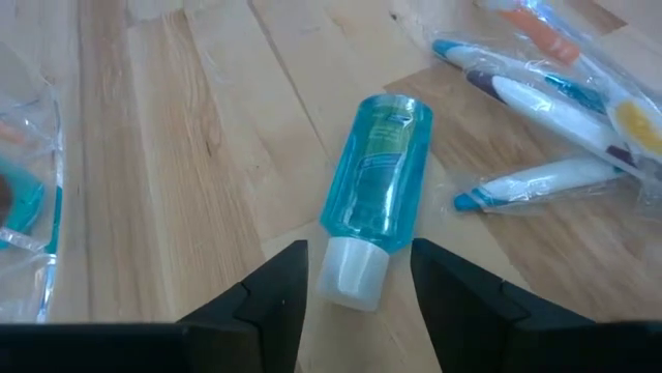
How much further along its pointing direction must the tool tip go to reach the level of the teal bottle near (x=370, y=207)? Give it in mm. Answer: 16 millimeters
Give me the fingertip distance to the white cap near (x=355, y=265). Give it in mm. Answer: 8 millimeters
